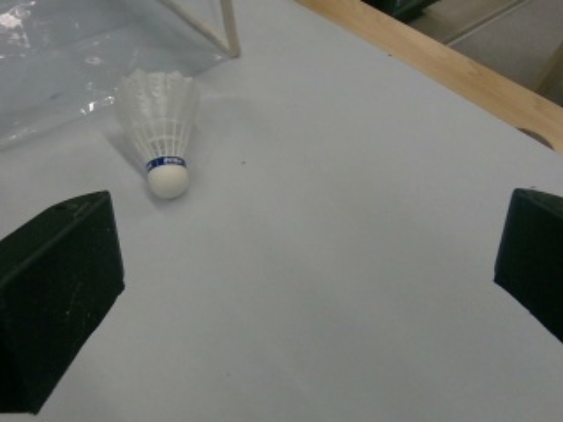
Query: Seen from the camera, which is farther off, the spot at (148, 276) or the spot at (36, 43)? Reply in plain English.
Result: Between the spot at (148, 276) and the spot at (36, 43), the one lying at greater depth is the spot at (36, 43).
Query: Identify whichever of the spot at (118, 280) and the spot at (402, 176) lies farther from the camera. Reply in plain English.
Result: In this photo, of the spot at (118, 280) and the spot at (402, 176), the more distant one is the spot at (402, 176).
Query: What's the spatial distance between the spot at (402, 176) and the spot at (148, 276)? Round it. Reply in plain English.
Result: As the crow flies, the spot at (402, 176) to the spot at (148, 276) is 8 inches.
Query: please estimate depth for the spot at (322, 398)
Round it. Reply in plain English.
Result: The spot at (322, 398) appears at a camera distance of 8 inches.
Query: Depth estimate for the spot at (187, 298), please. Round it. Reply in plain English.
Result: From the lens, the spot at (187, 298) is about 9 inches away.
Query: In this picture, how far from the camera is the spot at (553, 345)? Round it. Reply in plain English.
Result: The z-distance from the camera to the spot at (553, 345) is 9 inches.
